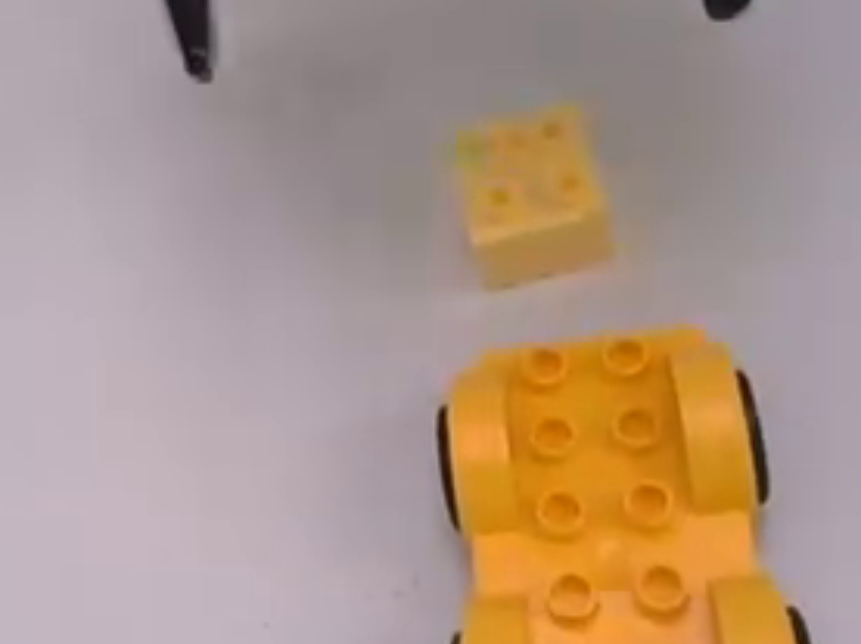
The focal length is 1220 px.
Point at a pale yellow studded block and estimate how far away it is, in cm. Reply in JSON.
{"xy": [536, 200], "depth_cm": 28.2}
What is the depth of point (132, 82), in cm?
37.0
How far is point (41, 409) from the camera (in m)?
0.30
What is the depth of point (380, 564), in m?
0.26
